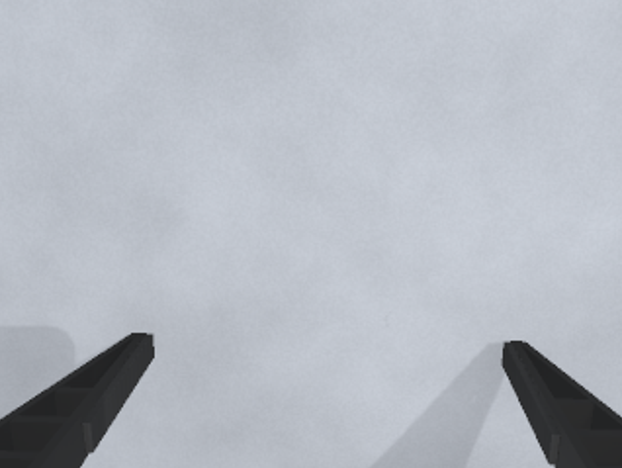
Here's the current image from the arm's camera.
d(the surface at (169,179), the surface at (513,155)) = 0.08m
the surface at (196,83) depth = 0.14m
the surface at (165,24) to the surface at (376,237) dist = 0.07m
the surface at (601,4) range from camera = 0.14m
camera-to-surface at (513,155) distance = 0.15m
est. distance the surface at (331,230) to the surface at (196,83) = 0.05m
